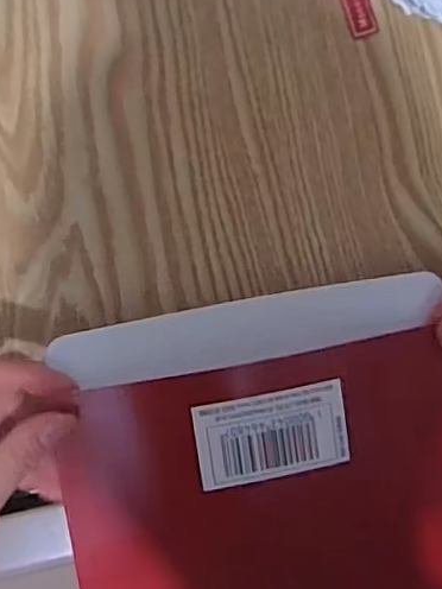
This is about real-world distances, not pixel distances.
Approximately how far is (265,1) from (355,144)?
0.089 metres

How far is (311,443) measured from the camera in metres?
0.311

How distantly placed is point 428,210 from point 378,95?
66 mm

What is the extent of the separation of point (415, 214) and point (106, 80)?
0.571 ft

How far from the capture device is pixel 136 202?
345 millimetres

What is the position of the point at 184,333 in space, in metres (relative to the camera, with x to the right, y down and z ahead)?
(-0.017, 0.017, 0.313)

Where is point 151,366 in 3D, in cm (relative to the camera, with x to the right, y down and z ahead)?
(-3.2, 3.2, 30.6)

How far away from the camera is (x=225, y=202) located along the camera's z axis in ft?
1.155

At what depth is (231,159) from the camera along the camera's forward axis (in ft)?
1.160

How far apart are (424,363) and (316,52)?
170 millimetres

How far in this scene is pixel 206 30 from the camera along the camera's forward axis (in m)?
0.356

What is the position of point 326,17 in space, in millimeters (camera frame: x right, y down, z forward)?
(55, -147, 365)

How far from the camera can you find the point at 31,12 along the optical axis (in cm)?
34.5

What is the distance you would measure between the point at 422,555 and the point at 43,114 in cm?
28.5

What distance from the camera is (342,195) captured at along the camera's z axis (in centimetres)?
36.0

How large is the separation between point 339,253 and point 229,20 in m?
0.135

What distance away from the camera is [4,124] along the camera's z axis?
1.113 feet

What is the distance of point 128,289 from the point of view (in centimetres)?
34.1
